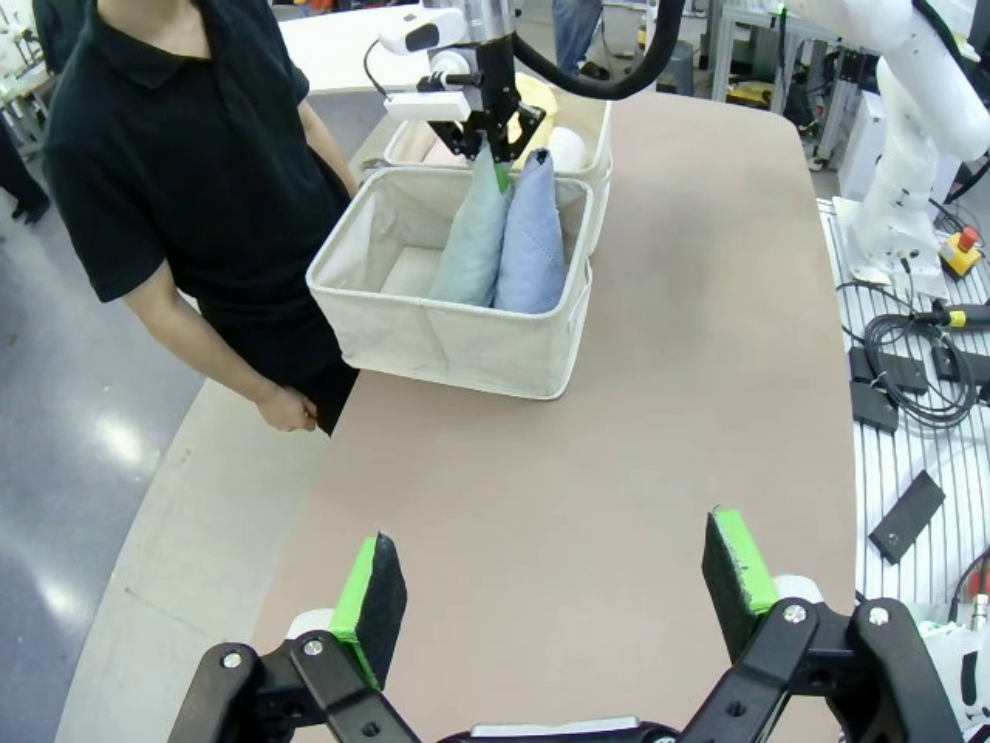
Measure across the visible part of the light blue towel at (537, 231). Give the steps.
Real size: about 6.0 cm
Edge pixels: (507, 227), (562, 236)
Apparent size = sqrt((562 - 507)^2 + (236 - 227)^2) = 56 px
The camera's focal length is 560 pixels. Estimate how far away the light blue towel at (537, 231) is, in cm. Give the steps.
Depth = focal length * real size / apparent size = 560 * 6.0 / 56 = 60.0 cm
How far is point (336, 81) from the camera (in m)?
1.17
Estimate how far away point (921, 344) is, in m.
0.78
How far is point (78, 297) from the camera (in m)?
2.22
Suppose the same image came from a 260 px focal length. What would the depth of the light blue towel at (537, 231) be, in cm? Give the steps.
Depth = focal length * real size / apparent size = 260 * 6.0 / 56 = 27.9 cm
